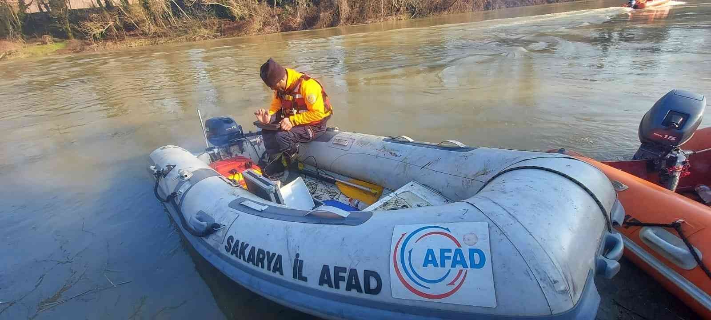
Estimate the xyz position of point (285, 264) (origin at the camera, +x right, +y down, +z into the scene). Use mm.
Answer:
(-374, 556, 1909)

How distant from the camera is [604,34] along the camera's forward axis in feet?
37.0

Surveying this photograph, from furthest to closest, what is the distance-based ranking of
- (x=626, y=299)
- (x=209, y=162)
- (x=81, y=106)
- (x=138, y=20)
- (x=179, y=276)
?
(x=138, y=20)
(x=81, y=106)
(x=209, y=162)
(x=179, y=276)
(x=626, y=299)

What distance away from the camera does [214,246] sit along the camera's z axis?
2307 millimetres

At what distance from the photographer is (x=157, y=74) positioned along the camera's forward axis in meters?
10.5

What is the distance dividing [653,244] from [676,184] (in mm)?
918

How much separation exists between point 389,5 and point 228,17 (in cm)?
1018

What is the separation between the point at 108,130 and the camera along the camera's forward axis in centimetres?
591

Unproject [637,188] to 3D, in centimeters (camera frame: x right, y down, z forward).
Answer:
(176, 18, 224)

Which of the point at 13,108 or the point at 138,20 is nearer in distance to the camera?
the point at 13,108

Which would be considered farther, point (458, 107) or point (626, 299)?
point (458, 107)

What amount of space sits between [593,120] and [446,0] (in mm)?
22544

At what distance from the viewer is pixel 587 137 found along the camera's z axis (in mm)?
4371

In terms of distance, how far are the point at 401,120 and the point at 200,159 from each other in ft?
9.75

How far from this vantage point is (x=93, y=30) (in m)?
19.7

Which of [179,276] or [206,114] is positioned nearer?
[179,276]

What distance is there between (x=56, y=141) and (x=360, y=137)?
16.9 feet

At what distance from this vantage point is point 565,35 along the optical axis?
1158cm

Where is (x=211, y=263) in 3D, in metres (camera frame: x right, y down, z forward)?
(-0.94, 0.68, 2.35)

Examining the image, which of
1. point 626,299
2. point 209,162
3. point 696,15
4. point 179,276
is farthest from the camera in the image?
point 696,15

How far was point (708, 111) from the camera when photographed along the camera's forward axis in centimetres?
446

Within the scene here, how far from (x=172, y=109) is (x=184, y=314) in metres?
5.47

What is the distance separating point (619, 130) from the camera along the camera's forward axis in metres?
4.44
